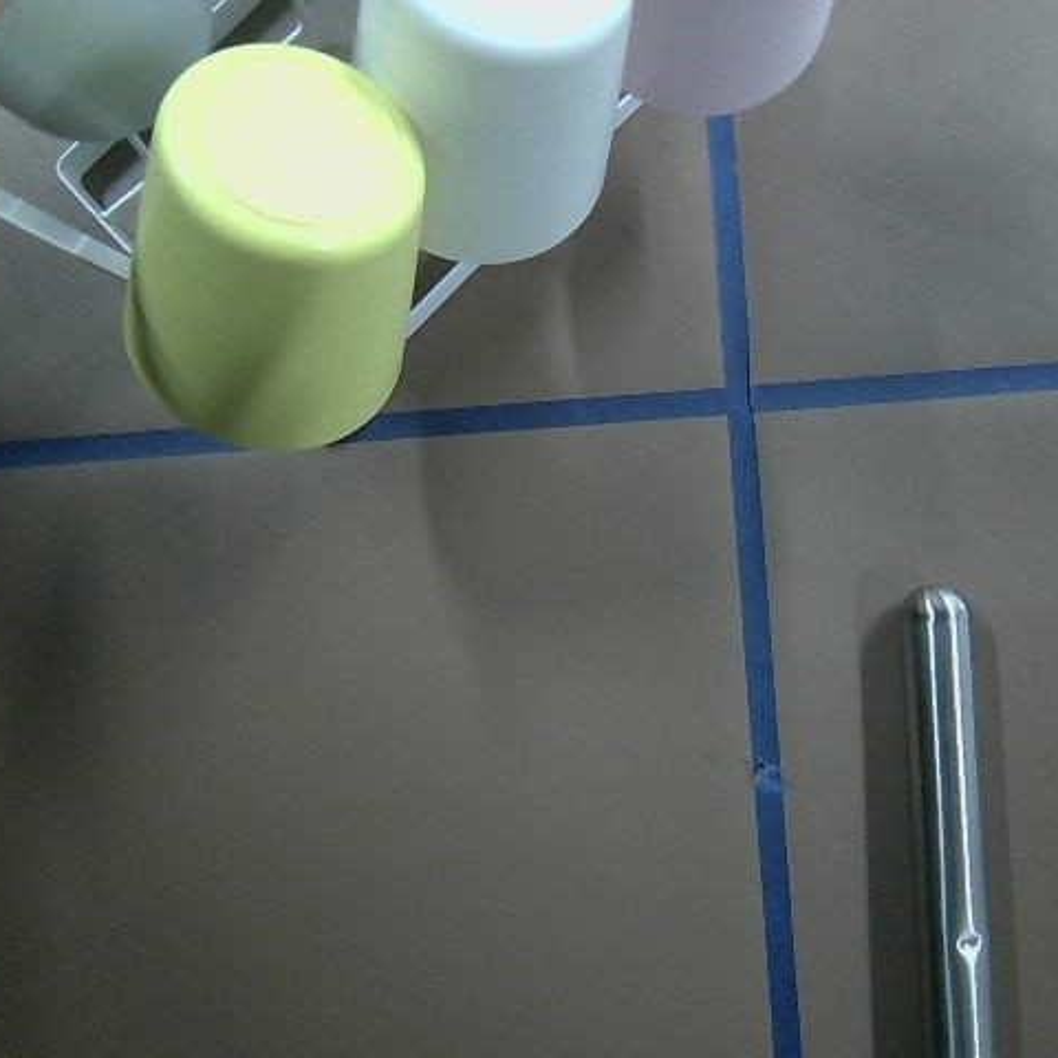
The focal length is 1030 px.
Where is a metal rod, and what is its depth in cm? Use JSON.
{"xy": [940, 622], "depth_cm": 34.7}
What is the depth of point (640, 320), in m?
0.367
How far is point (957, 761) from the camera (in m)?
0.345
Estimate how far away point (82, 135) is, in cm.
30.2
